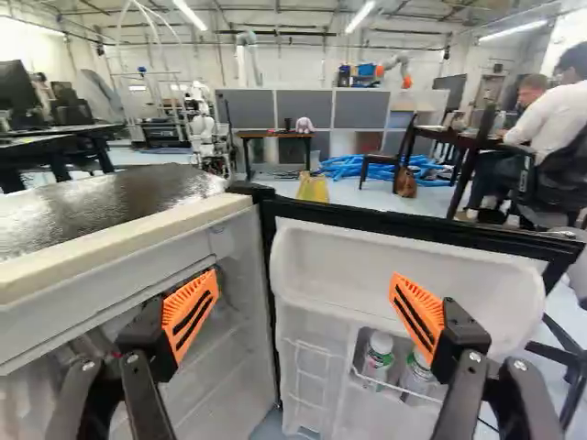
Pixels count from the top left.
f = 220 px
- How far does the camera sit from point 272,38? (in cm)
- It's about 656.5 centimeters away.
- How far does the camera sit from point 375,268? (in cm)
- It's about 36.4 centimeters away.
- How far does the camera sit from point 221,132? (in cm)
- It's about 305.8 centimeters away.
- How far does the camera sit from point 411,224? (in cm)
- It's about 32.4 centimeters away.
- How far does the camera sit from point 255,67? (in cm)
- It's about 343.8 centimeters away.
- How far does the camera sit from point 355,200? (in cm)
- It's about 258.7 centimeters away.
